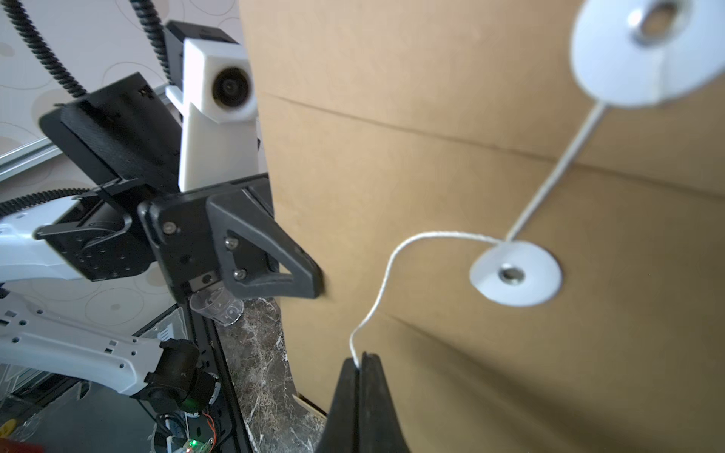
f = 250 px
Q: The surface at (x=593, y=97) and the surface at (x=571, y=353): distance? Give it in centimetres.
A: Approx. 6.9 centimetres
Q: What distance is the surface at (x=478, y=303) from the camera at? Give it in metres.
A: Approx. 0.087 metres
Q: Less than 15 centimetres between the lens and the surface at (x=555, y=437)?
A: Yes
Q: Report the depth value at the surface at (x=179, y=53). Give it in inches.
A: Approx. 5.0 inches
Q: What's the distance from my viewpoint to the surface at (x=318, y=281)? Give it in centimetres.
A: Approx. 12.7 centimetres
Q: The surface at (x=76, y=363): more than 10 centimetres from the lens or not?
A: Yes
